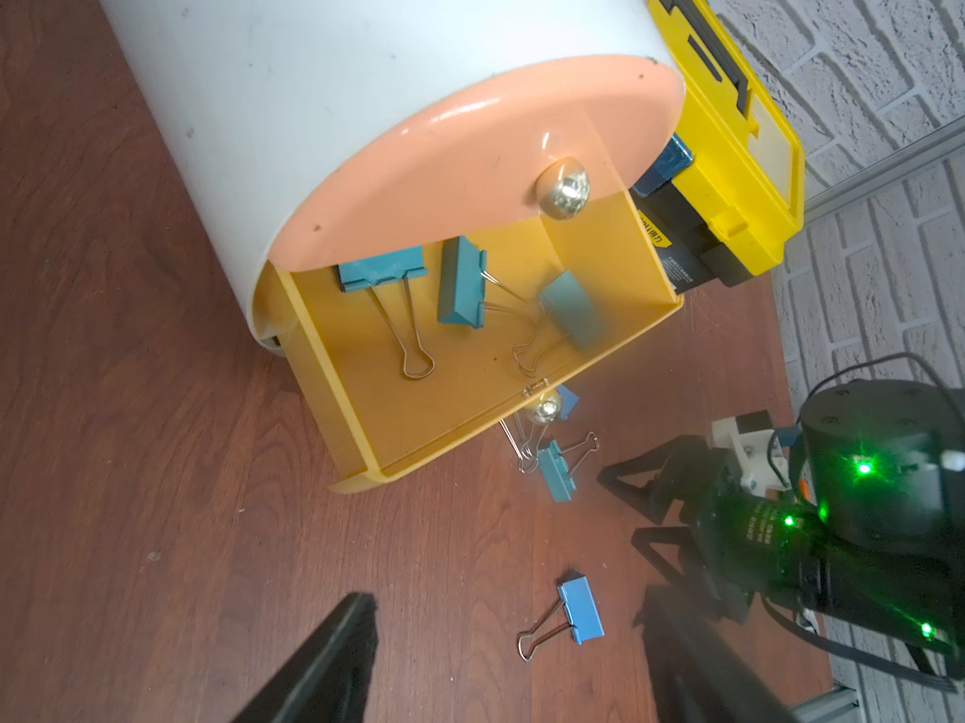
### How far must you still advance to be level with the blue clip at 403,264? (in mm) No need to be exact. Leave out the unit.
173

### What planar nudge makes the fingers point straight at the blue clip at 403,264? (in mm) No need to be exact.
left 64 and up 33

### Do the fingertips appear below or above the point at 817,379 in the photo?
below

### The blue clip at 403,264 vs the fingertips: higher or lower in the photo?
higher

